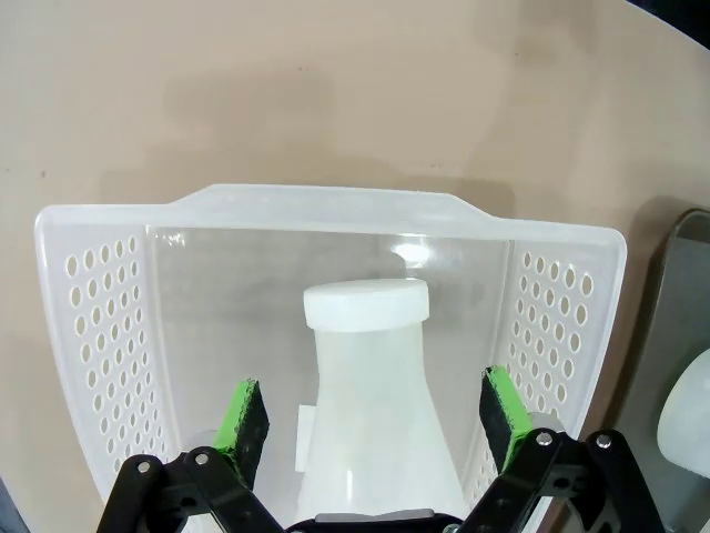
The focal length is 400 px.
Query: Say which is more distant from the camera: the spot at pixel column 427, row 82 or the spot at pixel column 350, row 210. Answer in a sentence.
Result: The spot at pixel column 427, row 82 sits farther back.
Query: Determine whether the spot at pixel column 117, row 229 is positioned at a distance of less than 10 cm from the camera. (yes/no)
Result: no
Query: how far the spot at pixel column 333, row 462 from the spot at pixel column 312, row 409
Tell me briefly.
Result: approx 6.8 cm
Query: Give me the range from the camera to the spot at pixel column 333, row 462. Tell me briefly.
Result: Close to 14.4 cm.
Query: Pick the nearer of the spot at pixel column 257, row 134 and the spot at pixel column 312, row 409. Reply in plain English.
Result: The spot at pixel column 257, row 134, by the look of it.
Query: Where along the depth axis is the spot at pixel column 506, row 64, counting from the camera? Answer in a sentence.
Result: Its depth is about 17.1 cm.
